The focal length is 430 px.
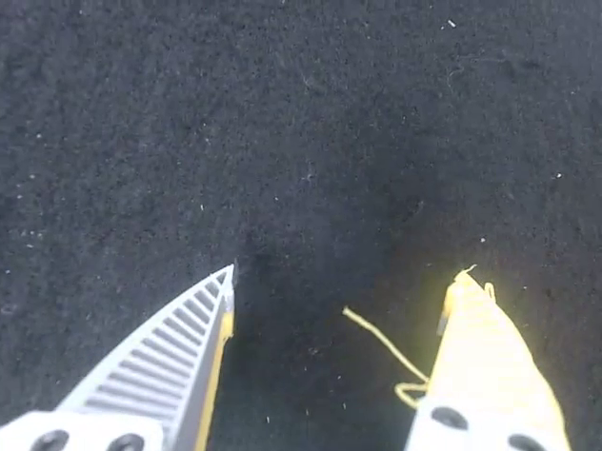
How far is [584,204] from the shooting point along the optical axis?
0.666 ft

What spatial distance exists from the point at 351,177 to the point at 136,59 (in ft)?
0.297

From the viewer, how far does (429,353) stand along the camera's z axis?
0.170m

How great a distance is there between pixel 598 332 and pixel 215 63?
0.199 m

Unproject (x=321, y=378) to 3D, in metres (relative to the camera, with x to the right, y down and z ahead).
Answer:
(0.007, 0.055, 0.156)

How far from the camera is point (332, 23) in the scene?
0.180 meters

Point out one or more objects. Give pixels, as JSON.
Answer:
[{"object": "loose yellow thread", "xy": [391, 346]}]

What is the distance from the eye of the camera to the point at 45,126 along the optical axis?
141 mm

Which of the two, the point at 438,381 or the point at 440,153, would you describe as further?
the point at 440,153

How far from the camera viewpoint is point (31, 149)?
139mm

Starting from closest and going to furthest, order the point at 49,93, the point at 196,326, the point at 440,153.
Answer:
the point at 196,326 < the point at 49,93 < the point at 440,153

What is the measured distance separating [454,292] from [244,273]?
0.229 feet

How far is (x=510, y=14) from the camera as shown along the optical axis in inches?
8.15

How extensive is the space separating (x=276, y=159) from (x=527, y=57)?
0.134 meters

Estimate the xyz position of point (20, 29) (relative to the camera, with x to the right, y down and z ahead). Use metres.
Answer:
(-0.096, -0.067, 0.144)

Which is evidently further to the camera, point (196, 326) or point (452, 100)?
point (452, 100)

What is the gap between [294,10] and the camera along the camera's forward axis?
0.577ft

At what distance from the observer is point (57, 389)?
0.131 metres
